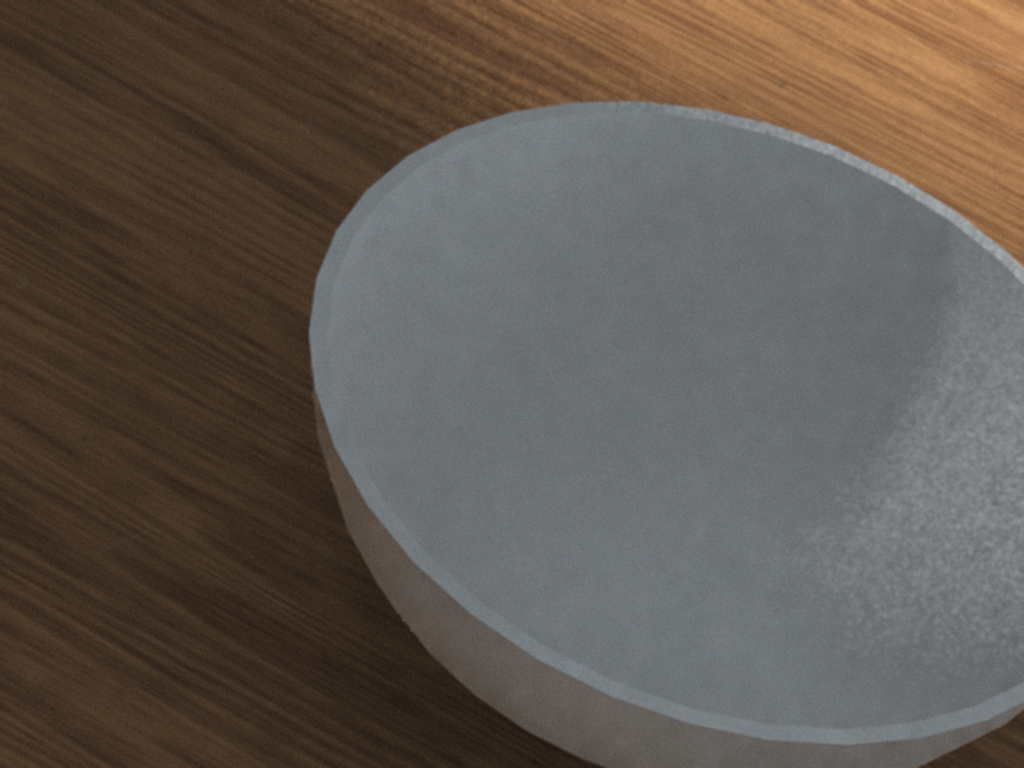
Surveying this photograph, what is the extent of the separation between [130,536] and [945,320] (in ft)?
0.50

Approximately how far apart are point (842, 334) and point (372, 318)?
0.305 feet

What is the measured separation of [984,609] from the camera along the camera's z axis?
598 millimetres

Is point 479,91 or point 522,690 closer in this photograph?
point 522,690

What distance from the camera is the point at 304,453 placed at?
2.012 ft

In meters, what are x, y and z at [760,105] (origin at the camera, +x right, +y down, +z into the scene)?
(0.051, -0.058, 0.713)

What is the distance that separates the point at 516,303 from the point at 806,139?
0.198 feet

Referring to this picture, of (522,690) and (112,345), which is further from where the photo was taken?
(112,345)

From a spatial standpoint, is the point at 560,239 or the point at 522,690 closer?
the point at 522,690

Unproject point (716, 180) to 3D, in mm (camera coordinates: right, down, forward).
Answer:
(37, -37, 626)

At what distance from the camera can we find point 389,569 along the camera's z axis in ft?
1.77

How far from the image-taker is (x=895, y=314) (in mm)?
627

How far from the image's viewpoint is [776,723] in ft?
1.94

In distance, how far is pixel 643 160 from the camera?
0.62 meters

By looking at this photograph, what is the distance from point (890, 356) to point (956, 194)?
9.1 centimetres

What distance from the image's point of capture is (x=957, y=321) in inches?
24.44

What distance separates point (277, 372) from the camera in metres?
0.63

